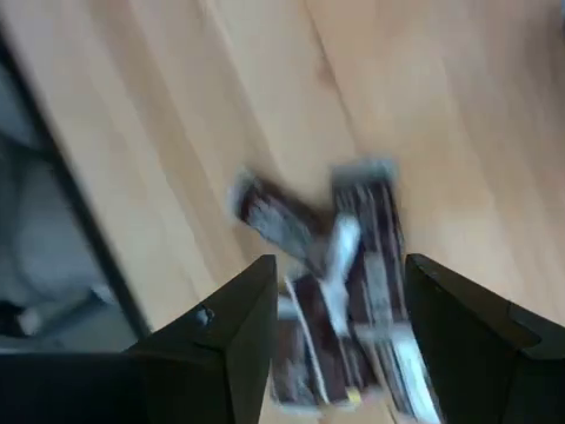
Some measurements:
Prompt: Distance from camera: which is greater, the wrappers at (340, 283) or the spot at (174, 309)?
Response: The spot at (174, 309).

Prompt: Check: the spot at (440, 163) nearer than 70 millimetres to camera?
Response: No.

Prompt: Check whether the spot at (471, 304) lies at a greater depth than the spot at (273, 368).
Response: No.

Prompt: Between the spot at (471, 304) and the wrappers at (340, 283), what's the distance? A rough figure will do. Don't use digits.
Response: One hundred fourteen millimetres.

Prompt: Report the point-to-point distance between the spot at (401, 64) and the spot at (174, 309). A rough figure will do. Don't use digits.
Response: One hundred ninety-eight millimetres.

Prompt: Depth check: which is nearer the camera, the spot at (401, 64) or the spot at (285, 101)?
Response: The spot at (401, 64).

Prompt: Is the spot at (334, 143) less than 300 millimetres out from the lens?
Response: Yes.

